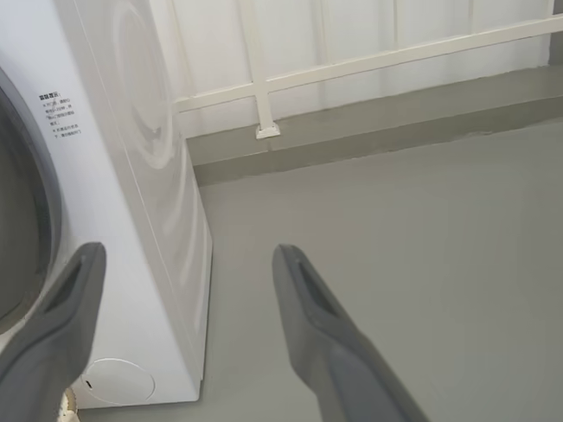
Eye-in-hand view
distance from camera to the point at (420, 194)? The camera is 44.1 in from the point at (420, 194).
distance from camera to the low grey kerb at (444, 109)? The camera is 54.1 in from the low grey kerb at (444, 109).
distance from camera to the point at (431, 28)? The camera is 54.9 in from the point at (431, 28).
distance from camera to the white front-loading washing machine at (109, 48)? The camera is 18.9 in from the white front-loading washing machine at (109, 48).
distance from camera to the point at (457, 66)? The camera is 59.8 in from the point at (457, 66).
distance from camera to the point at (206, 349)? The camera is 29.6 in from the point at (206, 349).
